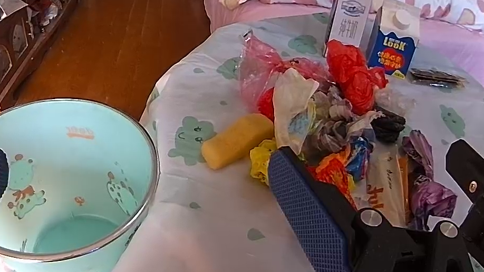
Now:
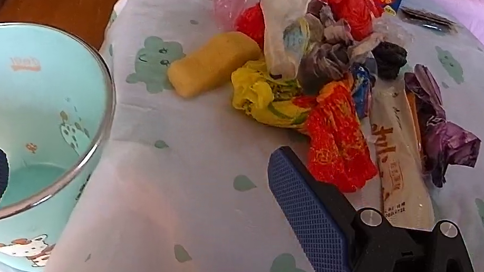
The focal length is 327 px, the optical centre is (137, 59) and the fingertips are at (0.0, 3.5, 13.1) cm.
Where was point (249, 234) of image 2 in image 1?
[257, 271]
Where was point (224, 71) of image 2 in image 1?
[245, 148]
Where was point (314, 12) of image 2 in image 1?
[324, 90]
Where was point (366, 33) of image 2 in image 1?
[367, 107]
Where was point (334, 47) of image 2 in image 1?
[336, 123]
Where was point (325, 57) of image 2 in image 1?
[326, 134]
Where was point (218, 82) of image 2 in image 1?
[240, 156]
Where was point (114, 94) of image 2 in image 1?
[158, 165]
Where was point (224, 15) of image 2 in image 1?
[248, 95]
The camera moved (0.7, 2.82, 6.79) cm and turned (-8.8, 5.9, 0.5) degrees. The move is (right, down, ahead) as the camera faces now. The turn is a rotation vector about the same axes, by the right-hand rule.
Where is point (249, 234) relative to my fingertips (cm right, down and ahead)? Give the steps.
Same point in image 1: (257, 271)
Lens distortion: too large to triangulate
Depth ≈ 15.4 cm
Right of the camera ≈ 6.2 cm
Down from the camera ≈ 9.7 cm
Offset = (right, down, depth) − fingertips = (6.2, 9.7, 15.4) − (0.0, 3.5, 13.1) = (6.2, 6.2, 2.3) cm
Would closing now pinch that exact spot? no
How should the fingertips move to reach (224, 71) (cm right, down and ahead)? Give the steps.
Same point in image 1: (245, 148)
Lens distortion: too large to triangulate
Depth ≈ 23.3 cm
Right of the camera = (x − centre x) × depth / focal length = (224 − 137) × 23.3 / 327 = 6.2 cm
Down from the camera = (y − centre y) × depth / focal length = (71 − 59) × 23.3 / 327 = 0.9 cm
Offset = (right, down, depth) − fingertips = (6.2, 0.9, 23.3) − (0.0, 3.5, 13.1) = (6.2, -2.6, 10.2) cm
Would closing now pinch that exact spot? no
